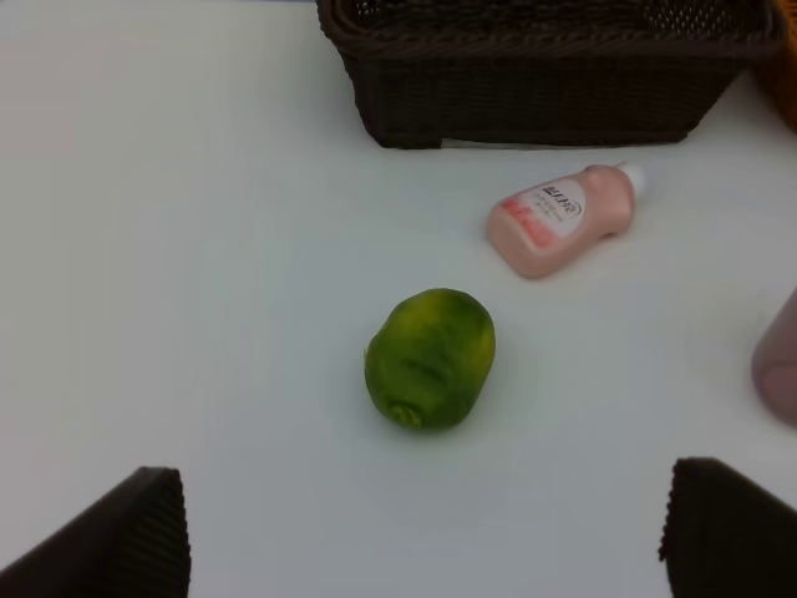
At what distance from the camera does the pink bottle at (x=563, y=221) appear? Roughly 435 mm.
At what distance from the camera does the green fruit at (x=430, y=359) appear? Roughly 357 mm.
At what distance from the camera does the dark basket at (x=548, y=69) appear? Roughly 445 mm.
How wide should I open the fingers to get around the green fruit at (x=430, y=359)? Roughly 58 mm.
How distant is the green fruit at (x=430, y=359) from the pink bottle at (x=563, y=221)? Roughly 133 mm.
